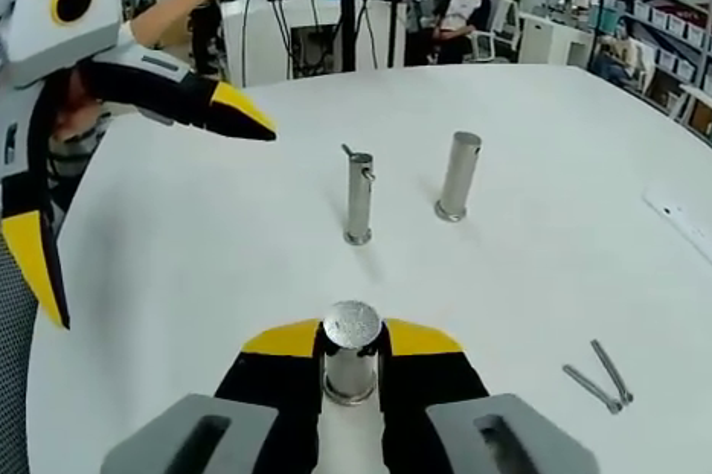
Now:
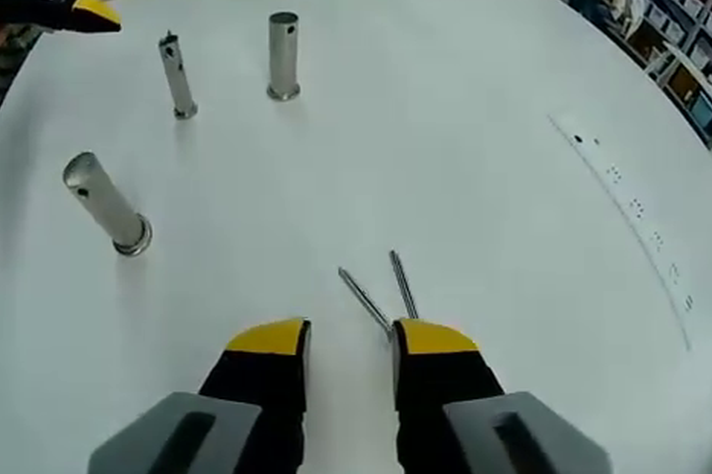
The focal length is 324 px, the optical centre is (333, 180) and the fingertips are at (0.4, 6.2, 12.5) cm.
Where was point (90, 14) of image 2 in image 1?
[236, 113]
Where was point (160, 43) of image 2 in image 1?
[351, 161]
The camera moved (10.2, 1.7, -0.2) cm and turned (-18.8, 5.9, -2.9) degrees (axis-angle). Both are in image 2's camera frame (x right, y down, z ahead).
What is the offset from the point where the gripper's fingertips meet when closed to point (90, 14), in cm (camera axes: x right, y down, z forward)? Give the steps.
In image 1: (236, 113)
Lens distortion: too large to triangulate
Depth by eye ≈ 16.4 cm
Right of the camera ≈ -17.9 cm
Down from the camera ≈ -12.2 cm
Offset = (right, down, depth) − fingertips = (-17.9, -12.2, 16.4) − (0.4, 6.2, 12.5) = (-18.3, -18.4, 3.9) cm
Between the fingers? no
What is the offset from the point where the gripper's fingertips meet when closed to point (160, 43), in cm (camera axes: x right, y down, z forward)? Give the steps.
In image 1: (351, 161)
Lens distortion: too large to triangulate
Depth by eye ≈ 16.9 cm
Right of the camera ≈ -10.8 cm
Down from the camera ≈ -8.6 cm
Offset = (right, down, depth) − fingertips = (-10.8, -8.6, 16.9) − (0.4, 6.2, 12.5) = (-11.2, -14.8, 4.4) cm
Between the fingers? no
